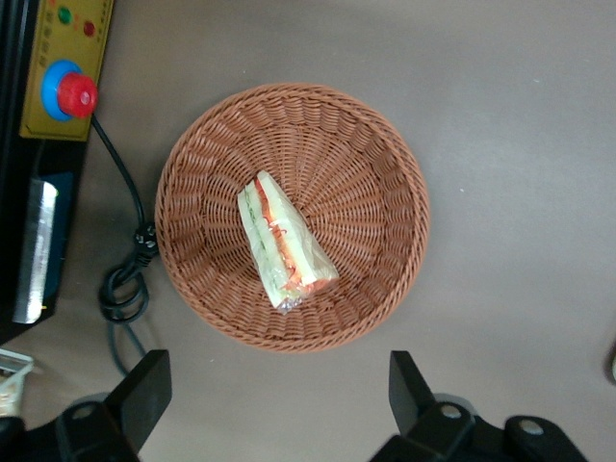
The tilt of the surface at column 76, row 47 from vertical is 3 deg.
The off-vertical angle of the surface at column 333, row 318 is 29 deg.
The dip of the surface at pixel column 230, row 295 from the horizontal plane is 59 deg.
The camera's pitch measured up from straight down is 11 deg.
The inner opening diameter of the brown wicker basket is 0.27 meters.
